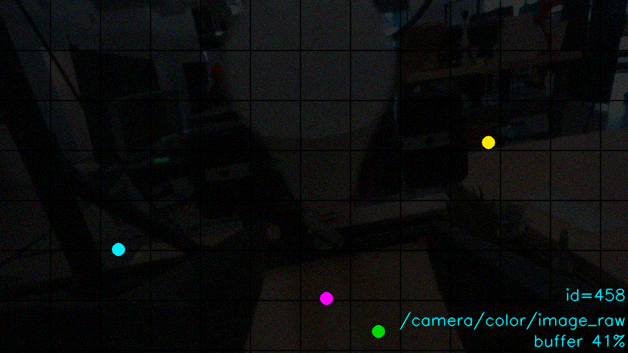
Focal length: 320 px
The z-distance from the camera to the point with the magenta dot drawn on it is 0.48 metres.
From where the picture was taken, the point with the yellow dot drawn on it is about 2.35 metres away.
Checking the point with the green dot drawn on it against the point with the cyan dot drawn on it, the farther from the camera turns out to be the point with the cyan dot drawn on it.
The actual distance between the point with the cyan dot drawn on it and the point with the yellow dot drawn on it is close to 2.88 metres.
